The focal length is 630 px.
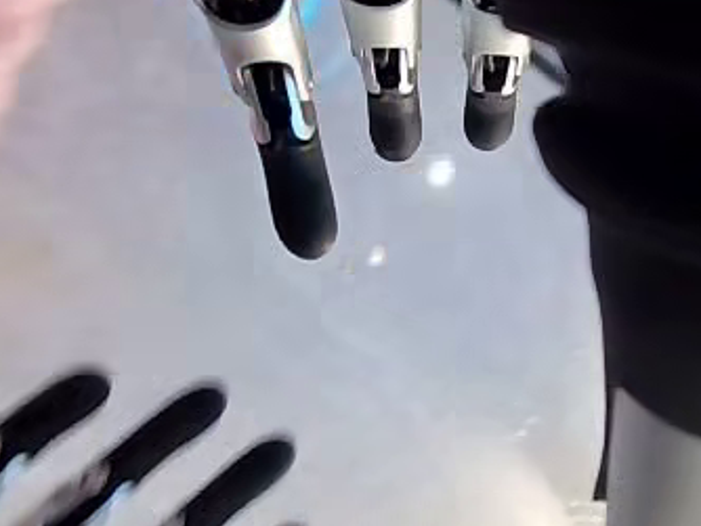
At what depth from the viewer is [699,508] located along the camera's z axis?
0.072m

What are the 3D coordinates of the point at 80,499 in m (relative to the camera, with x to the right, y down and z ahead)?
(-0.060, 0.054, 0.165)

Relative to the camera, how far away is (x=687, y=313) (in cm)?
5.8

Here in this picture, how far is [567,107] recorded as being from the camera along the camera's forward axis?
6.4 cm

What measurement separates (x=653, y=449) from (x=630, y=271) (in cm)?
2.5

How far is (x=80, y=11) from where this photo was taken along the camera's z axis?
0.535 ft

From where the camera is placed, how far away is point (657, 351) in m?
0.063

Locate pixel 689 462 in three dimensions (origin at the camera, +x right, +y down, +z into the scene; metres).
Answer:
(0.039, 0.023, 0.069)

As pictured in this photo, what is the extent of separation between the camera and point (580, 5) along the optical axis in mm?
55

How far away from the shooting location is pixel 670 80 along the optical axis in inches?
1.99

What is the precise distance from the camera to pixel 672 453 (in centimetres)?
7.0

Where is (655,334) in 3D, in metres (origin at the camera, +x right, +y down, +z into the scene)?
(0.032, 0.008, 0.062)

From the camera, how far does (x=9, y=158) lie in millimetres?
183
